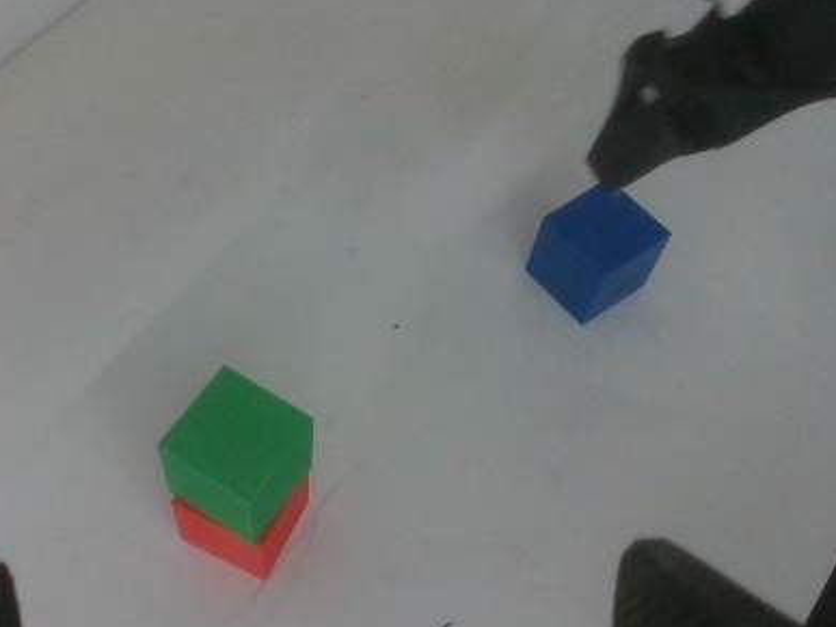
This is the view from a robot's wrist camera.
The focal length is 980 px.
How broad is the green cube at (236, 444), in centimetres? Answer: About 6.1 centimetres, judging by the image.
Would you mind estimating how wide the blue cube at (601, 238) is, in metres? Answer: Close to 0.069 metres.
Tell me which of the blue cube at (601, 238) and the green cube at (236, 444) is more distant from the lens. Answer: The more distant is the blue cube.
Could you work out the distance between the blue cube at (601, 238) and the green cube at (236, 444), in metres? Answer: Approximately 0.264 metres.
